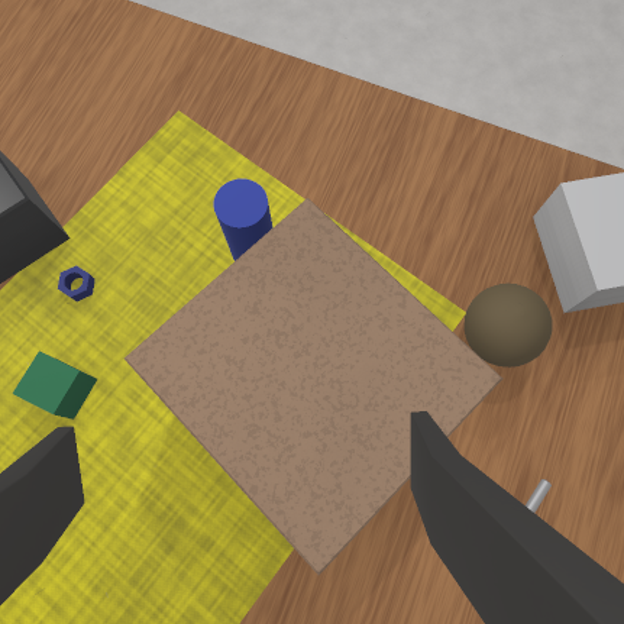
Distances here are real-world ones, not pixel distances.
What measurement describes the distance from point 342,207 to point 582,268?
5.30 inches

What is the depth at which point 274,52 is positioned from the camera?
36.0 cm

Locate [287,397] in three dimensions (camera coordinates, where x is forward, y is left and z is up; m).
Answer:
(0.199, 0.009, -0.031)

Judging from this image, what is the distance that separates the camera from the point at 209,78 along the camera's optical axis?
35.4 cm

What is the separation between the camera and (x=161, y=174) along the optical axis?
334 millimetres

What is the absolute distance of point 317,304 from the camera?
0.209m

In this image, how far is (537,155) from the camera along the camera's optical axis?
0.336 m

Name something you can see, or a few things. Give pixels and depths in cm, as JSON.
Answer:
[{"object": "ball", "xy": [508, 325], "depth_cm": 26.1}, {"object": "block", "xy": [55, 385], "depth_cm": 27.4}, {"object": "cylinder", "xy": [242, 214], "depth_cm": 24.2}, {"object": "nut", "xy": [71, 277], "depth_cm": 31.1}, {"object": "box", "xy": [312, 380], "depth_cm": 20.1}]

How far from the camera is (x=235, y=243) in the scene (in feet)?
0.852

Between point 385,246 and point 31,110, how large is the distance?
0.775 feet

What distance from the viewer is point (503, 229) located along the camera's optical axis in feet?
1.056

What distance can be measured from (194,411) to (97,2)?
31.5 cm

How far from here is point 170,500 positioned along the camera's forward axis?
0.280 m

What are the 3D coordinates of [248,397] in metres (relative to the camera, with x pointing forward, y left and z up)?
(0.200, 0.023, -0.031)

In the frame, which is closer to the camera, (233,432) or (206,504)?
(233,432)

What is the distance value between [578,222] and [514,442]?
4.63 inches
